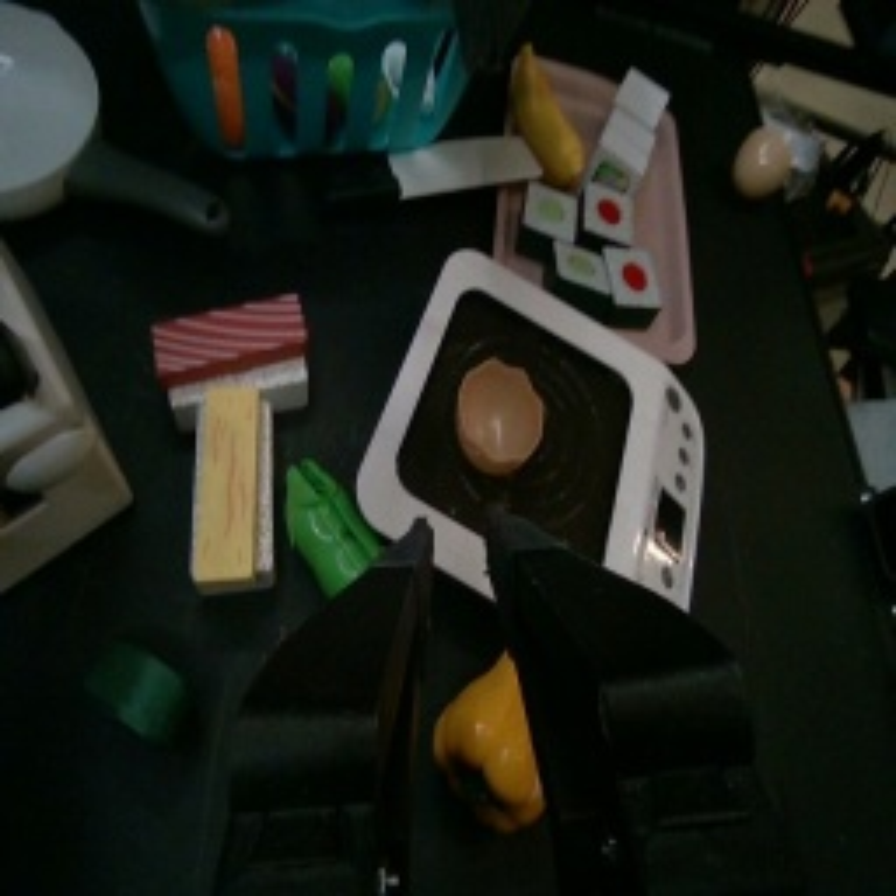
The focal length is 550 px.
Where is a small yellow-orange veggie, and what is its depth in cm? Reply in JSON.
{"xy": [484, 740], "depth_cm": 22.0}
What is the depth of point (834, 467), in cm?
37.7
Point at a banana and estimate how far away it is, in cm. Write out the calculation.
Position in the image: (540, 117)
Edges: (514, 65), (572, 181)
Apparent span = √((572 - 514)² + (181 - 65)²) = 130 px
Real span ≈ 9.2 cm
Depth = focal length · real span / apparent span = 550 · 9.2 / 130 = 38.9 cm
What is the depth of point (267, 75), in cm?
31.0
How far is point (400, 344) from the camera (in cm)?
33.8
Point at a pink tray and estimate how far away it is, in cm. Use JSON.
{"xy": [673, 285], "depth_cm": 40.0}
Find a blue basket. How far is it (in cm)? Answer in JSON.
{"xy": [316, 82], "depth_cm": 32.0}
